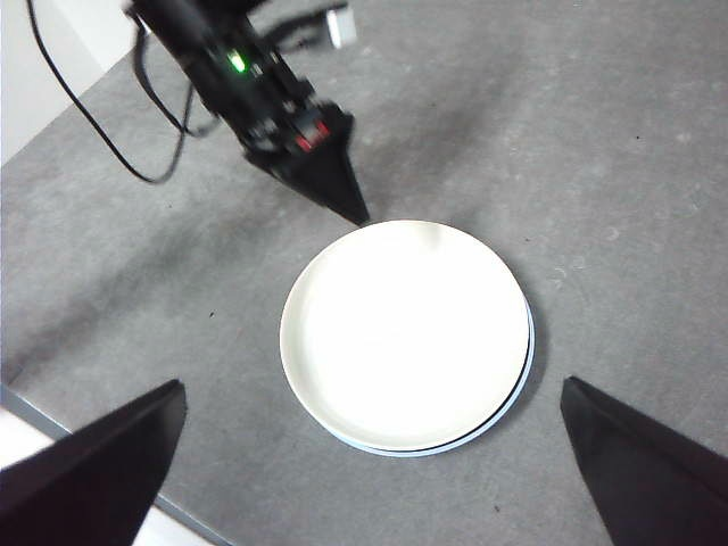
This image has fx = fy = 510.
Checking alignment with the white plate located at (405, 319): does the arm go left or right? Return JSON.
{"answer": "right"}
After going 55cm forward, am I still short of the white plate located at (405, 319)? Return JSON.
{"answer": false}
